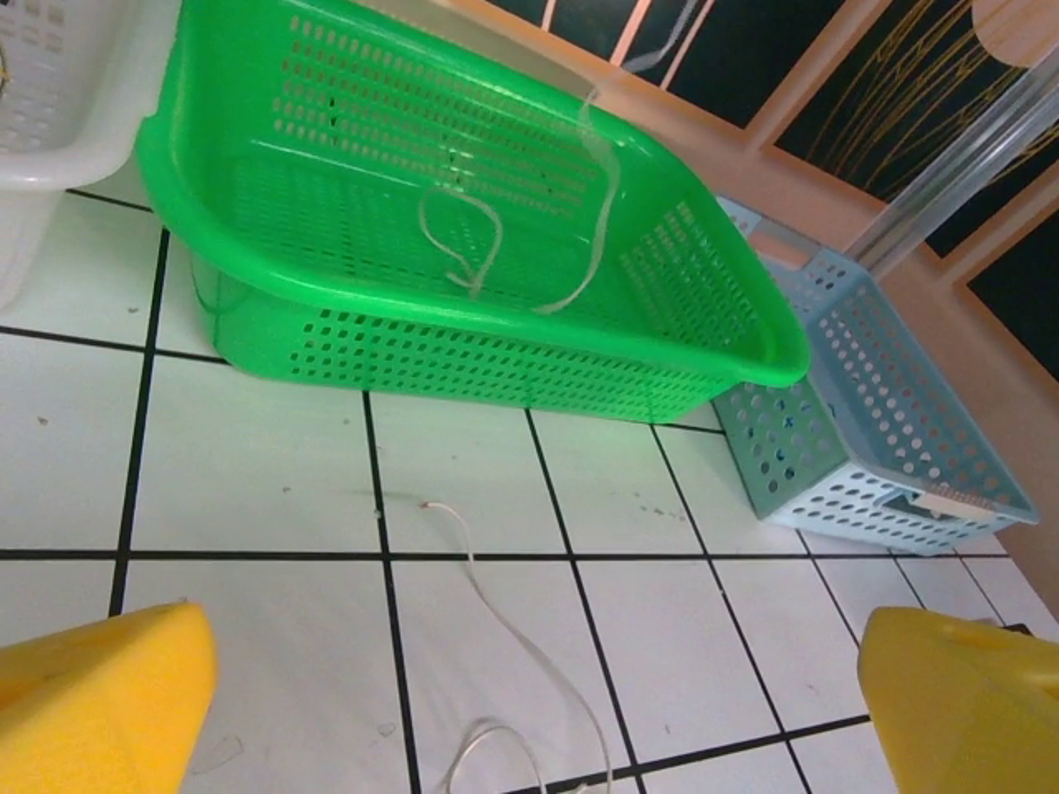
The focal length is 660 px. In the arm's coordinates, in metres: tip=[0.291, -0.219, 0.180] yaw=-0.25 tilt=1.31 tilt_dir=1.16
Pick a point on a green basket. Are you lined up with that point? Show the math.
Green basket: pixel (303, 131)
Where the gripper would land, going straight down: below the image
Error right in the image ≈ -0.090 m
Error up in the image ≈ 0.382 m
Image right, in the arm's axes = (cos(yaw), sin(yaw)) = (cos(-0.25), sin(-0.25)) = (0.969, -0.247)
Image up, in the arm's axes = (-sin(yaw), cos(yaw)) = (0.247, 0.969)
Move = error right · image right + error up · image up = -0.090 · (0.969, -0.247) + 0.382 · (0.247, 0.969) = (0.007, 0.392) m
Goal = tip + move = (0.291, -0.219) + (0.007, 0.392) = (0.298, 0.173) m
Distance to move = √(0.007² + 0.392²) = 0.392 m
Lined up (within 0.02 m)? 0.392 ≥ 0.02, so no
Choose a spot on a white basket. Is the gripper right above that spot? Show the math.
White basket: pixel (71, 81)
Where the gripper would land, going straight down: below the image
Error right in the image ≈ -0.205 m
Error up in the image ≈ 0.334 m
Image right, in the arm's axes = (cos(yaw), sin(yaw)) = (cos(-0.25), sin(-0.25)) = (0.969, -0.247)
Image up, in the arm's axes = (-sin(yaw), cos(yaw)) = (0.247, 0.969)
Move = error right · image right + error up · image up = -0.205 · (0.969, -0.247) + 0.334 · (0.247, 0.969) = (-0.116, 0.374) m
Goal = tip + move = (0.291, -0.219) + (-0.116, 0.374) = (0.175, 0.155) m
Distance to move = √((-0.116)² + 0.374²) = 0.392 m
Lined up (within 0.02 m)? 0.392 ≥ 0.02, so no
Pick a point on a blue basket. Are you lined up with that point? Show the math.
Blue basket: pixel (824, 459)
Where the gripper would land, going straight down: below the image
Error right in the image ≈ 0.257 m
Error up in the image ≈ 0.215 m
Image right, in the arm's axes = (cos(yaw), sin(yaw)) = (cos(-0.25), sin(-0.25)) = (0.969, -0.247)
Image up, in the arm's axes = (-sin(yaw), cos(yaw)) = (0.247, 0.969)
Move = error right · image right + error up · image up = 0.257 · (0.969, -0.247) + 0.215 · (0.247, 0.969) = (0.302, 0.145) m
Goal = tip + move = (0.291, -0.219) + (0.302, 0.145) = (0.593, -0.074) m
Distance to move = √(0.302² + 0.145²) = 0.335 m
Lined up (within 0.02 m)? 0.335 ≥ 0.02, so no
